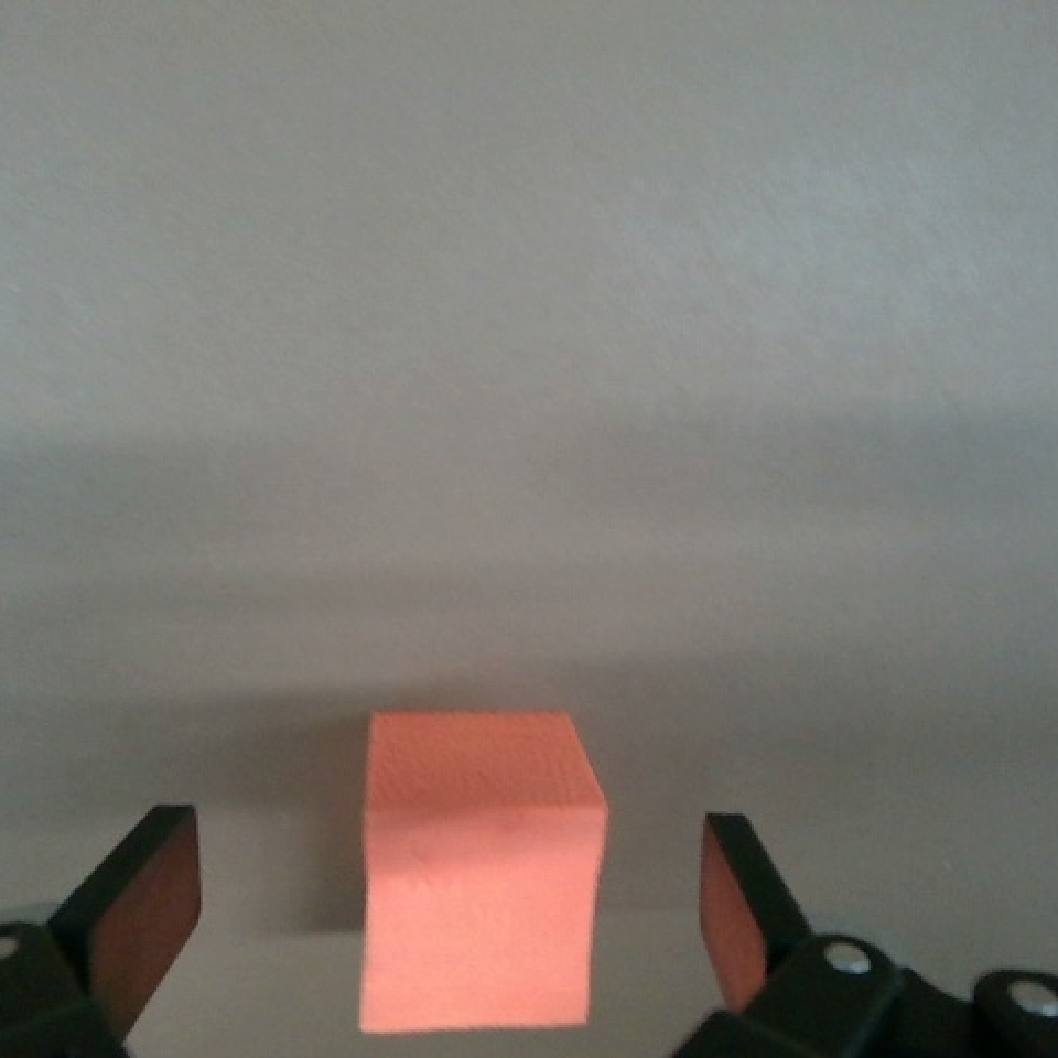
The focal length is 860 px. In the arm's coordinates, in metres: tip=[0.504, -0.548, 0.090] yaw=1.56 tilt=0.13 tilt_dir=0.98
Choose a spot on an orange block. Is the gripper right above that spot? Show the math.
Orange block: at (479, 871)
Where the gripper would land: (436, 698)
Gap right in the picture ≈ 0.008 m
Gap up in the picture ≈ -0.024 m
Picture right, in the arm's axes = (cos(yaw), sin(yaw)) = (cos(1.56), sin(1.56)) = (0.011, 1.000)
Picture up, in the arm's axes = (-sin(yaw), cos(yaw)) = (-1.000, 0.011)
Move = gap right · picture right + gap up · picture up = 0.008 · (0.011, 1.000) + (-0.024) · (-1.000, 0.011) = (0.024, 0.008) m
New position = tip + move = (0.504, -0.548) + (0.024, 0.008) = (0.528, -0.540) m
Distance to move = √(0.024² + 0.008²) = 0.025 m
Lined up (within 0.02 m)? 0.025 ≥ 0.02, so no
